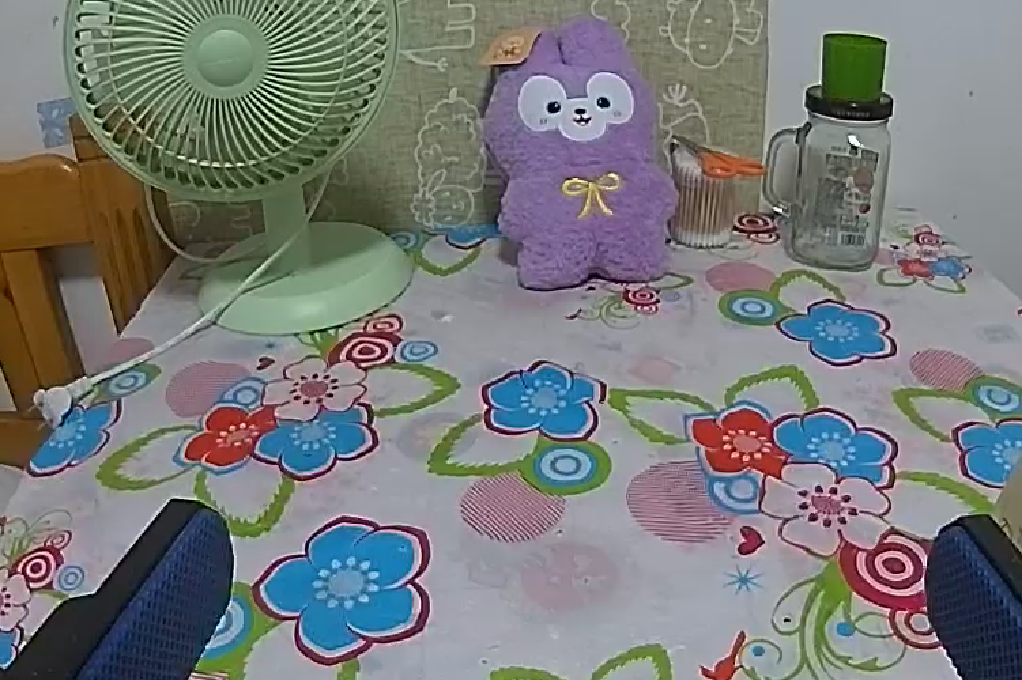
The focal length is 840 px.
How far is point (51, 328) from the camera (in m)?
0.71
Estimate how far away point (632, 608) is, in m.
0.35
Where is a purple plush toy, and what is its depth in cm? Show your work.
Position in the image: (568, 125)
Edge pixels: (501, 169), (653, 142)
Apparent size = √((653 - 501)² + (169 - 142)²) = 154 px
Physical size ≈ 11.9 cm
Distance = focal length × physical size / apparent size = 840 × 11.9 / 154 = 64.9 cm
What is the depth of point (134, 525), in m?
0.39
